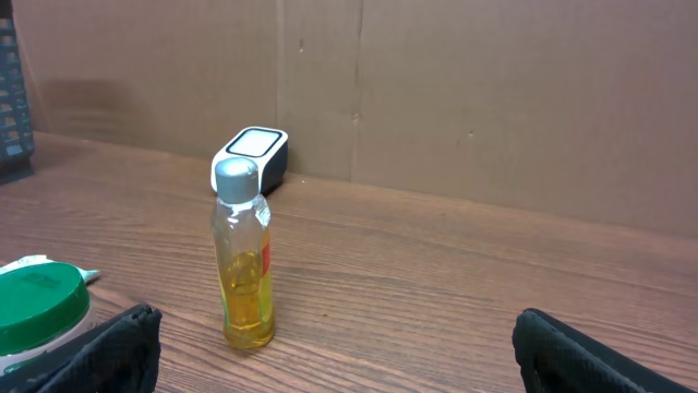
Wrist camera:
Dragging the mouse pointer from the green-lidded jar to the bottle seen at (241, 216) in this image, which way would it move, right or left?
Right
Which direction, right or left, must x grow across the image so that the bottle seen at (241, 216) gets a larger x than the green-lidded jar?
Right
For the silver cap seen at (236, 169) to come late in a sideways sweep across the picture, which side should the sweep start on, left or right?
Right
Suppose a haze effect is added that grows stronger toward the top of the picture; which of the green-lidded jar or the silver cap seen at (236, 169) looks hazier?
The silver cap
If you convert top-origin pixel y to y-up coordinates using y' = height - y, which has the smaller y', the green-lidded jar or the silver cap seen at (236, 169)?
The green-lidded jar
